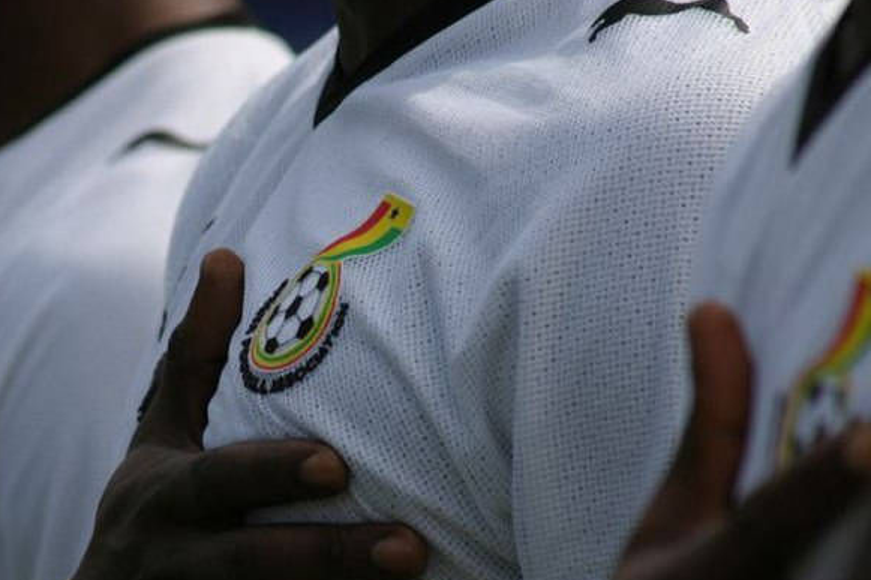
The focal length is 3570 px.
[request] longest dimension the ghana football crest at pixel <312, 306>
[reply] Approx. 3.2 in
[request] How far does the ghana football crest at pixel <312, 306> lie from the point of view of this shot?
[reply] Approx. 47.1 in
